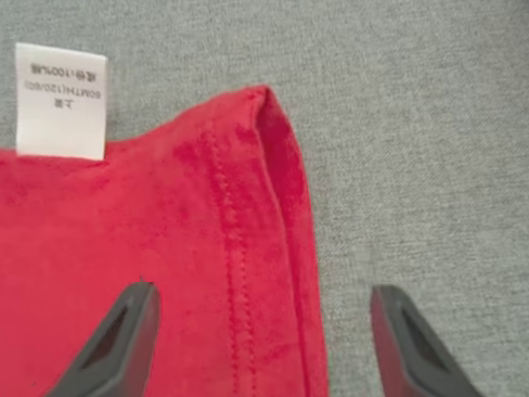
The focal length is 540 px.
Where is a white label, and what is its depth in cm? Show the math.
Location: (63, 89)
Endpoints: (59, 156), (61, 49)
Span in pixels = √((61 - 59)² + (156 - 49)²) = 107 px
Actual span ≈ 3.1 cm
Depth = focal length × actual span / span in pixels = 540 × 3.1 / 107 = 15.6 cm
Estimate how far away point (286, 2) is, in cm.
20.1
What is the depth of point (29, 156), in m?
0.164
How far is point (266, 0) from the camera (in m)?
0.203
